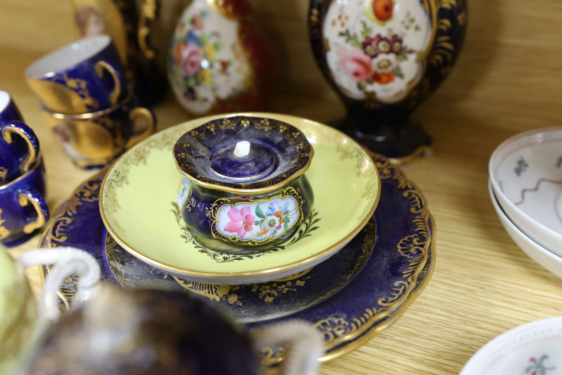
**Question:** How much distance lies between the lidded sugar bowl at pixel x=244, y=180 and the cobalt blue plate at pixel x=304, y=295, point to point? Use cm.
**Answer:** Estimated: 6.8 cm.

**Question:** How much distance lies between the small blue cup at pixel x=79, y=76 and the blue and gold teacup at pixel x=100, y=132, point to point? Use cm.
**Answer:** Estimated: 4.5 cm.

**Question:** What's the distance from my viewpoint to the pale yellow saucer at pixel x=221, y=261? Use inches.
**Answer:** Estimated at 12.7 in.

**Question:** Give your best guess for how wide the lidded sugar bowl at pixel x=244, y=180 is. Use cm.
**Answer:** Around 7.2 cm across.

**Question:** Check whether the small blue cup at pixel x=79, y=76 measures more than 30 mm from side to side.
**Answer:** yes

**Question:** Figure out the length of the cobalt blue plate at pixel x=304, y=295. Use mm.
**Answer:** Looks like 207 mm.

